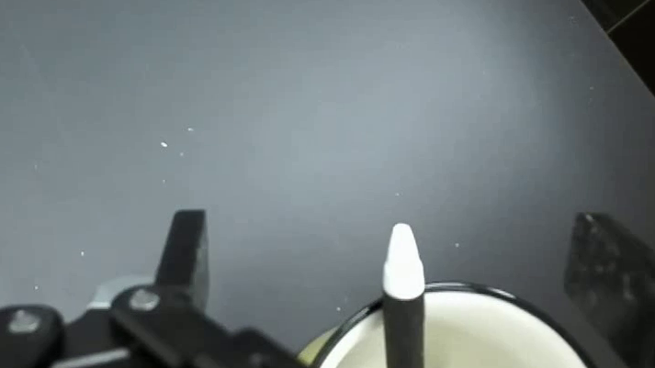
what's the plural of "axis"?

The plural of "axis" is "axes".

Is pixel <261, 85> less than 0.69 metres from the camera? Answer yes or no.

Yes.

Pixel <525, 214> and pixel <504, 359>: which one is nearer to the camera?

pixel <504, 359>

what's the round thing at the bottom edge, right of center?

It's a cream-white round container, like a bowl or mug, with a black rim.

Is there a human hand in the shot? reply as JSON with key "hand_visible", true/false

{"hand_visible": false}

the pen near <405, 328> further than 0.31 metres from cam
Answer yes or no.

No.

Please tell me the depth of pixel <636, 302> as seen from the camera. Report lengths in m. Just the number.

0.139

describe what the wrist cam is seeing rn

Mostly a plain grey surface with a few small white specks on it. Black gripper parts show at the lower left and right, and between them is a dark upright stick-like object with a white tapered tip. Behind it is a pale round container with a dark rim, cut off by the bottom edge.

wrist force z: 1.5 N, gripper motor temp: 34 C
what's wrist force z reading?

1.5 N

